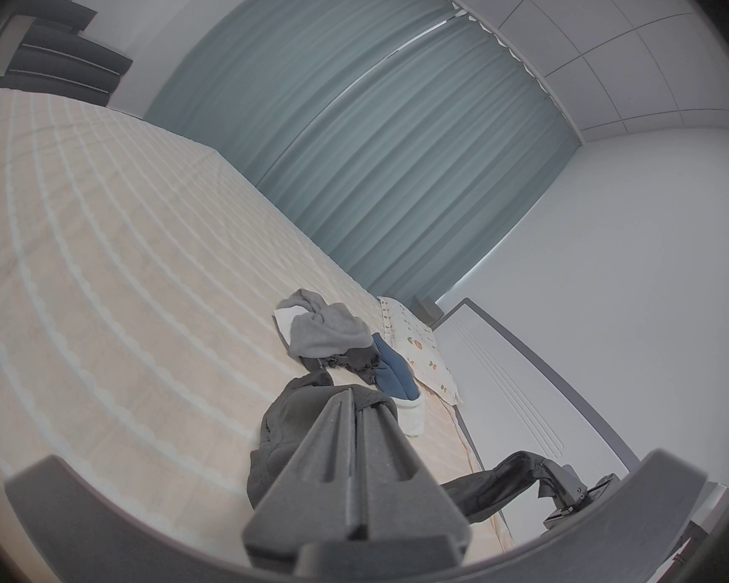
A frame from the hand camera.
(1) Work out how far the spot at (x=422, y=184) is from the spot at (x=268, y=296). Answer in centimeters. Digits only.
Solution: 143.6
(2) What's the distance from my viewpoint to the spot at (x=268, y=296) (centimeters)? Digits only.
Solution: 51.4
(3) What is the distance between the camera and the spot at (x=540, y=197) (centimeters)? Digits only.
Solution: 151.2
(4) I want to know how far the spot at (x=206, y=258) is from the camera. Answer in centimeters. Digits only.
Solution: 41.3
(5) Looking at this photo, is the spot at (x=422, y=184) or the spot at (x=205, y=323) farther from where the picture was taken?
Solution: spot at (x=422, y=184)
(6) Which object, the spot at (x=280, y=343) or the spot at (x=513, y=381), has more distance to the camera?
Solution: spot at (x=513, y=381)
